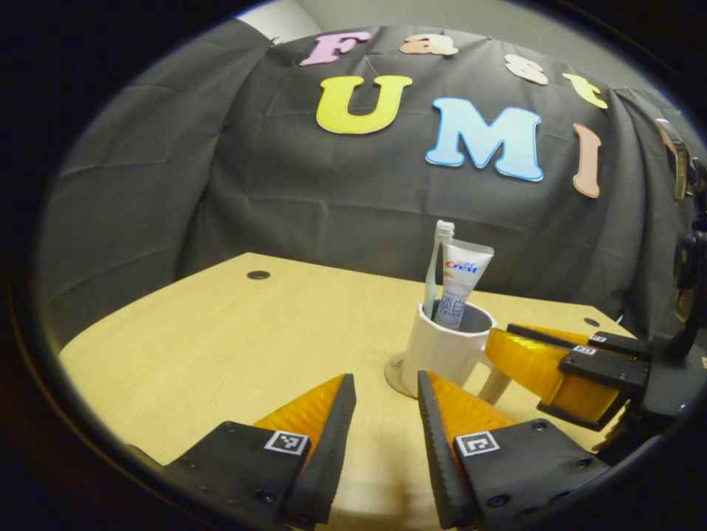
Operator: distance from the surface at (286, 146) to the surface at (368, 210), in inches? Answer in a sentence.
Robot: The distance from the surface at (286, 146) to the surface at (368, 210) is 18 in.
Operator: camera to the surface at (368, 210) distance pls
Use inches. Answer in a sentence.
Robot: The scene depth at the surface at (368, 210) is 31 in.
Operator: Let me know the depth of the surface at (286, 146). Use inches. Answer in a sentence.
Robot: Measured from the camera, the surface at (286, 146) is 31 in away.
Operator: Could you estimate how far the surface at (289, 106) is from the camera, in inches? Answer in a sentence.
Robot: The camera's distance to the surface at (289, 106) comes out to 30 in.
Operator: Determine whether the surface at (225, 369) is positioned at a distance of less than 20 in from the camera.
Robot: yes
Operator: depth check: the surface at (437, 171) beyond the surface at (485, 439)?
Robot: yes
Operator: Please tell me the depth of the surface at (507, 247) as seen from the camera. Use inches. Answer in a sentence.
Robot: The scene depth at the surface at (507, 247) is 26 in.
